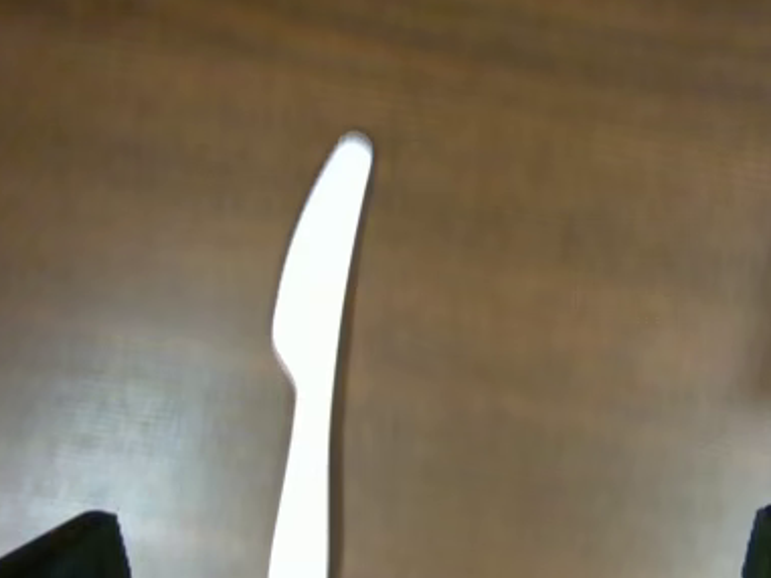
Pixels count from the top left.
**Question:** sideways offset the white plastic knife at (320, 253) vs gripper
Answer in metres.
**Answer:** 0.037 metres to the left

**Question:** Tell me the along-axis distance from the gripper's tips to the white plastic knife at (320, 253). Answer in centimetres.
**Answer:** Approximately 12.2 centimetres

